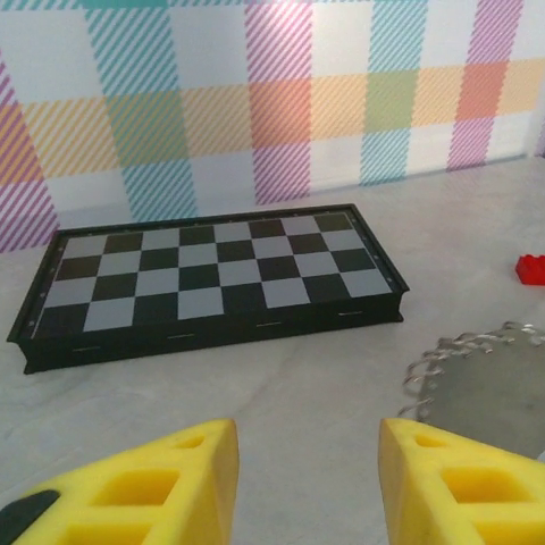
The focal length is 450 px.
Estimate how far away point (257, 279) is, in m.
0.440
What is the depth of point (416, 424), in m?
0.085
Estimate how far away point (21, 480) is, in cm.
31.3
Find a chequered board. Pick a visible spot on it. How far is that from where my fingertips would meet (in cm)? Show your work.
Where the fingertips would meet: at (308, 442), depth ≈ 9.3 cm
Chequered board: at (181, 273), depth ≈ 44.7 cm
Ahead = object depth − fingertip depth = 44.7 − 9.3 = 35.4 cm
Right of the fingertips ≈ -12.5 cm
Down from the fingertips ≈ -3.6 cm
Total distance = √(ahead² + right² + down²) = √(35.4² + (-12.5)² + (-3.6)²) = 37.7 cm
